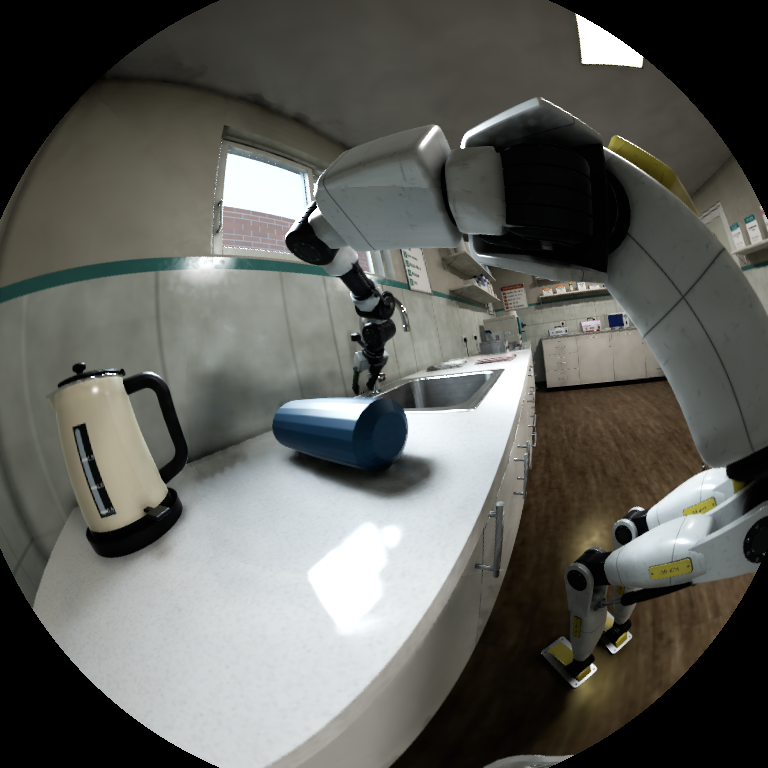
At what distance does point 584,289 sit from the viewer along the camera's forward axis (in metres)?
2.883

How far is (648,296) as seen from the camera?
158 millimetres

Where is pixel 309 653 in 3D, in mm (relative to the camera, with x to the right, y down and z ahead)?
(-44, 158, 81)

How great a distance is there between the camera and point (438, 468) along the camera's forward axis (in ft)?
0.983

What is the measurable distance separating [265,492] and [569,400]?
3651 millimetres

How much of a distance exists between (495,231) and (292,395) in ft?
2.289

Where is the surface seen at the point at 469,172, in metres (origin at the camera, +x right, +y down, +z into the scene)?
(0.085, -0.210, 0.178)

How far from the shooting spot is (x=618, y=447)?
1390 mm

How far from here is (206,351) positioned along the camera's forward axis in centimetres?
53.2

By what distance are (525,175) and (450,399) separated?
3.100 feet

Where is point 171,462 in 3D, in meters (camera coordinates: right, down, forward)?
(-0.314, 0.116, 0.266)

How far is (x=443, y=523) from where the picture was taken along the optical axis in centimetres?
19.5

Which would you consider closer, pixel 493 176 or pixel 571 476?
pixel 493 176

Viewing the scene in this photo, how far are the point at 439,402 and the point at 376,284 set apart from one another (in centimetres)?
64.4

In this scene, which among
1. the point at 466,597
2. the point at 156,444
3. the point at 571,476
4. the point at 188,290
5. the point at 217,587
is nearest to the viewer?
the point at 217,587

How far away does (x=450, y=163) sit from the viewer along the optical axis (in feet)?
0.595

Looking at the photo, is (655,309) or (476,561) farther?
(476,561)

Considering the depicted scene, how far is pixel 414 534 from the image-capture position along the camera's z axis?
0.189 meters

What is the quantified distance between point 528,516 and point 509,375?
98.1 cm

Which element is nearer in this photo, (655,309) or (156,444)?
(655,309)

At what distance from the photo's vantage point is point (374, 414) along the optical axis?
304 millimetres

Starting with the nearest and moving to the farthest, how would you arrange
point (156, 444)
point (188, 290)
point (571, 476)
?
point (156, 444) → point (188, 290) → point (571, 476)

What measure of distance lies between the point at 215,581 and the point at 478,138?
541mm
